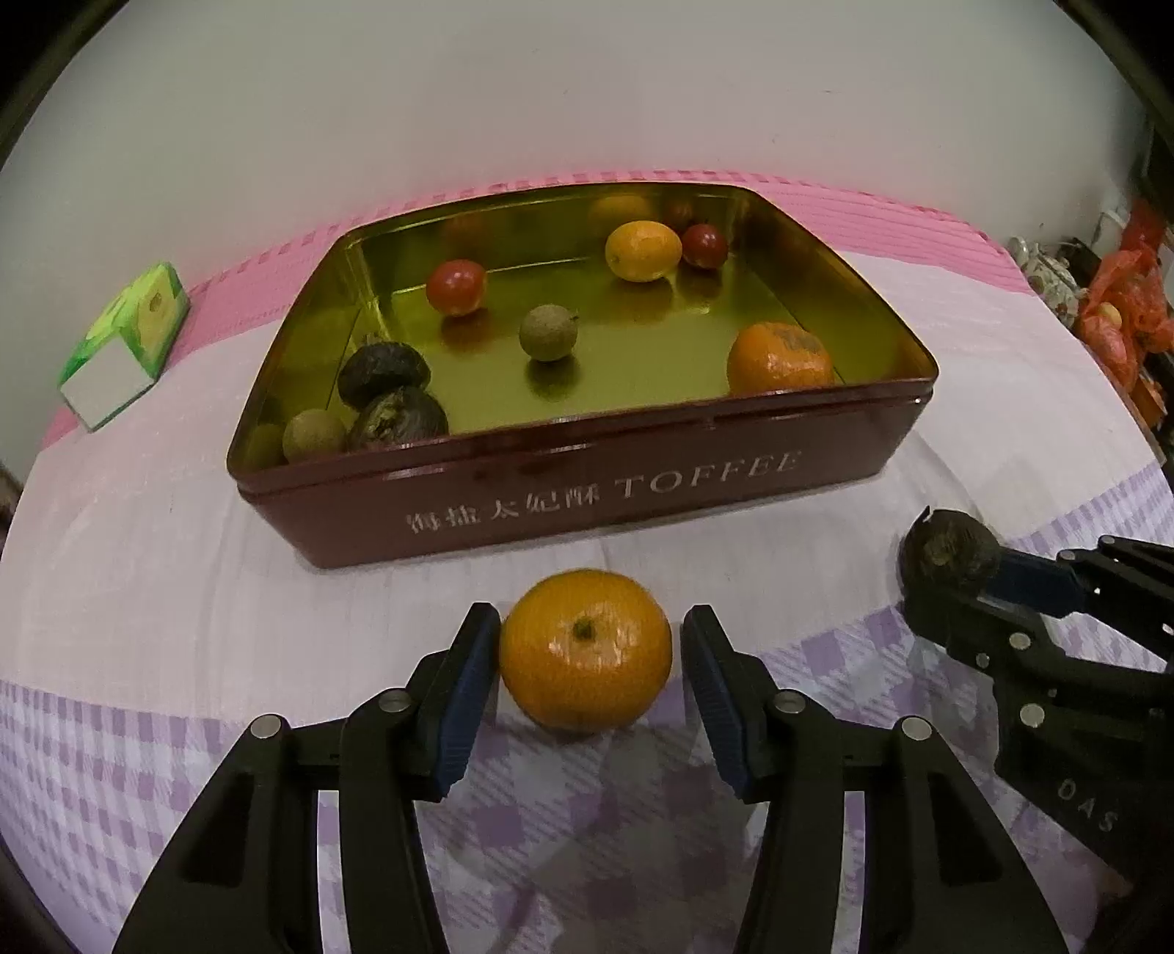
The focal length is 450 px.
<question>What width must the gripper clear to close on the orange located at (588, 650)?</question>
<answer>Approximately 4.0 cm</answer>
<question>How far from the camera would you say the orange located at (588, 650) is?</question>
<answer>Approximately 9.3 cm</answer>
